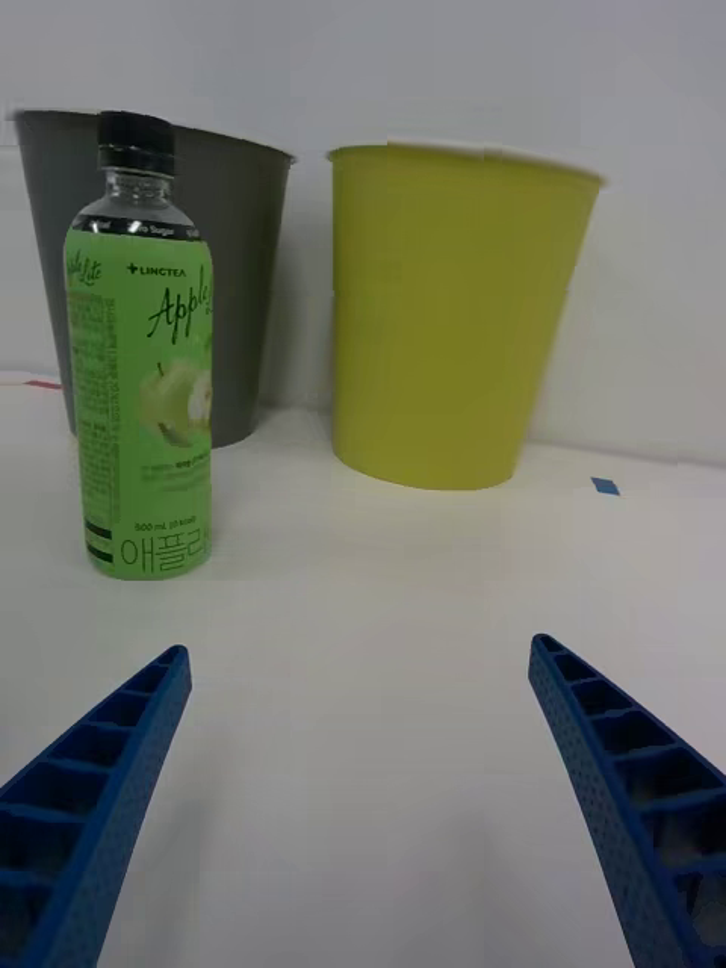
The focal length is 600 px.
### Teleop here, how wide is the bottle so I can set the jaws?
Approx. 5.9 cm

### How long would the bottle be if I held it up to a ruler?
Approx. 20.4 cm

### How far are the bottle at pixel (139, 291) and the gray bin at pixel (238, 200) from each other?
Approx. 20.4 cm

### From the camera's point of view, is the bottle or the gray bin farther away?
The gray bin

